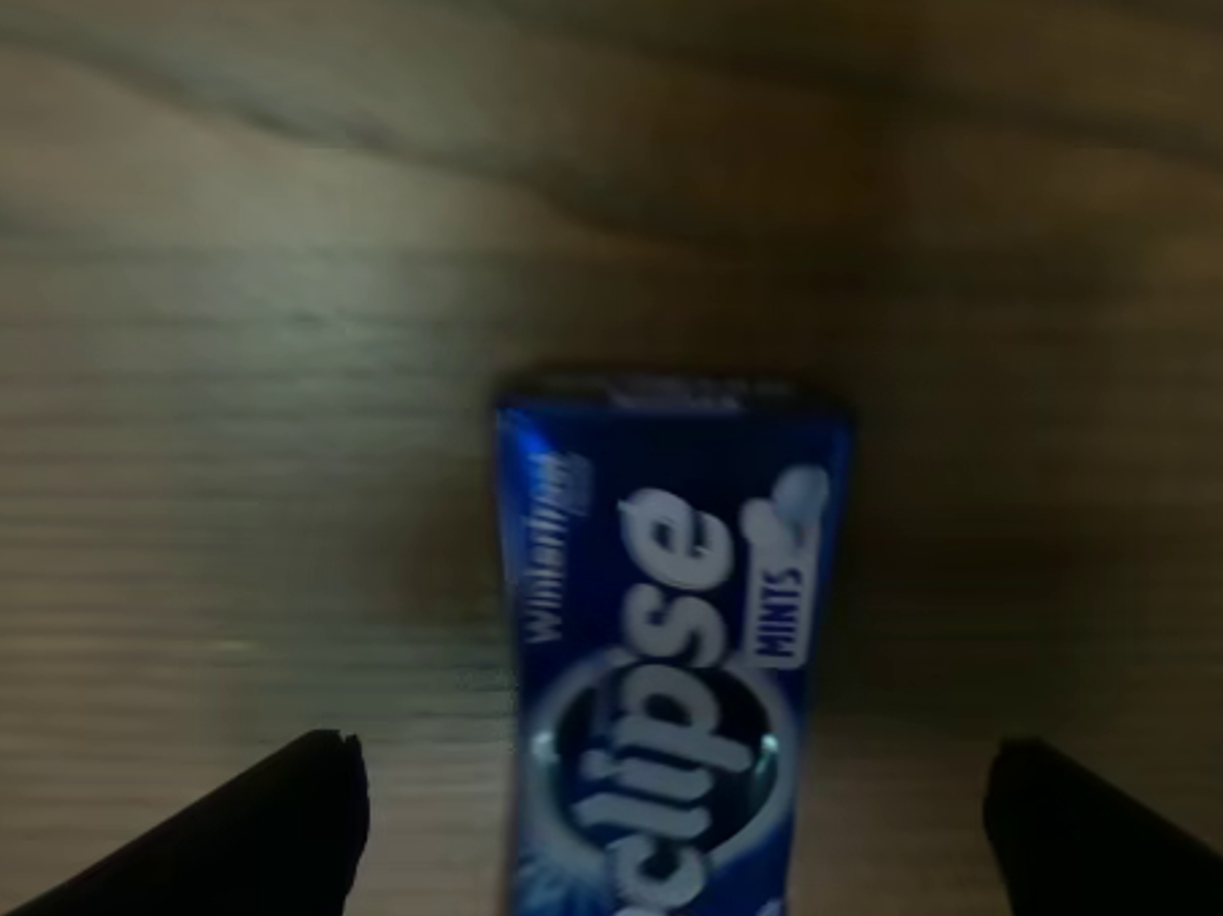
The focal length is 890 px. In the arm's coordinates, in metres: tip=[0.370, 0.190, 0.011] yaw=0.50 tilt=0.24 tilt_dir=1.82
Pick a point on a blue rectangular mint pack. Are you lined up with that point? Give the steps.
Blue rectangular mint pack: at (670, 474)
Going straight down, the gripper lands at: (688, 735)
Error right in the picture ≈ -0.003 m
Error up in the picture ≈ 0.030 m
Picture right, in the arm's axes = (cos(yaw), sin(yaw)) = (cos(0.50), sin(0.50)) = (0.878, 0.479)
Picture up, in the arm's axes = (-sin(yaw), cos(yaw)) = (-0.479, 0.878)
Move = error right × picture right + error up × picture up = -0.003 × (0.878, 0.479) + 0.030 × (-0.479, 0.878) = (-0.017, 0.025) m
New position = tip + move = (0.370, 0.190) + (-0.017, 0.025) = (0.353, 0.215) m
Length of the move = √((-0.017)² + 0.025²) = 0.030 m
Lined up (within 0.02 m)? 0.030 ≥ 0.02, so no
